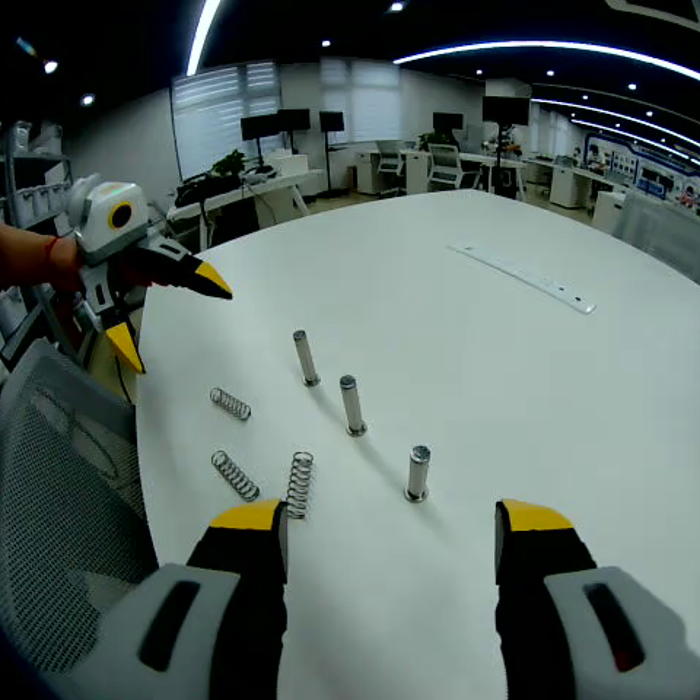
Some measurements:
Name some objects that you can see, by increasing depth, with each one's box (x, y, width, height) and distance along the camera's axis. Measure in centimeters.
1. silver metal pin: [405, 445, 25, 58], 19.7 cm
2. metal spring: [211, 451, 49, 51], 21.8 cm
3. metal spring: [286, 452, 28, 67], 22.4 cm
4. silver metal pin: [340, 375, 28, 61], 24.6 cm
5. metal spring: [210, 388, 41, 32], 26.7 cm
6. silver metal pin: [293, 330, 28, 56], 29.2 cm
7. white plastic strip: [449, 244, 147, 71], 45.3 cm
8. white desk: [166, 169, 158, 82], 187.4 cm
9. green potted plant: [211, 149, 34, 39], 225.8 cm
10. black monitor: [241, 114, 39, 26], 296.3 cm
11. black monitor: [277, 109, 34, 24], 322.4 cm
12. green potted plant: [419, 131, 37, 21], 325.4 cm
13. black monitor: [319, 111, 25, 22], 359.1 cm
14. gray mesh chair: [376, 140, 29, 55], 376.4 cm
15. black monitor: [433, 112, 31, 21], 435.2 cm

